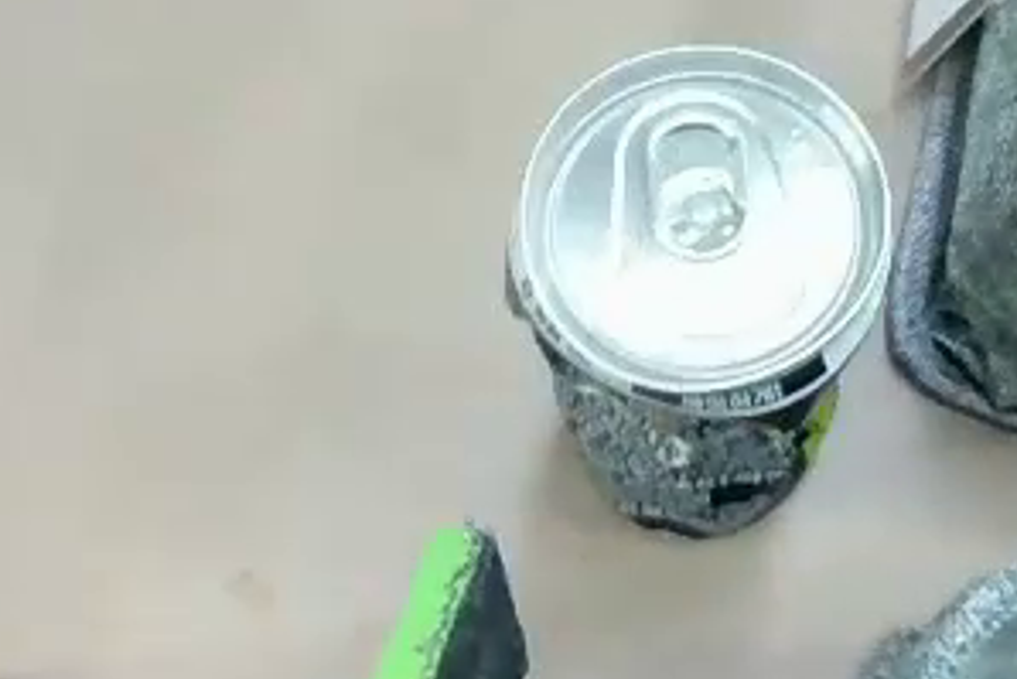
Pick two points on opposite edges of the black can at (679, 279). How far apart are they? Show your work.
Actual size ≈ 5.3 cm
Opposite edges: (515, 210), (855, 353)
Size in the image = √((855 - 515)² + (353 - 210)²) = 369 px
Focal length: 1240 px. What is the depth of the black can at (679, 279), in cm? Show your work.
Distance = focal length × actual size / size in the image = 1240 × 5.3 / 369 = 17.8 cm
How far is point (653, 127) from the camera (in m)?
0.18
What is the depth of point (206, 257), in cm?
31.8
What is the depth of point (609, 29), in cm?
34.5
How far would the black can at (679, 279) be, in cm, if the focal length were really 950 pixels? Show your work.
Distance = focal length × actual size / size in the image = 950 × 5.3 / 369 = 13.6 cm
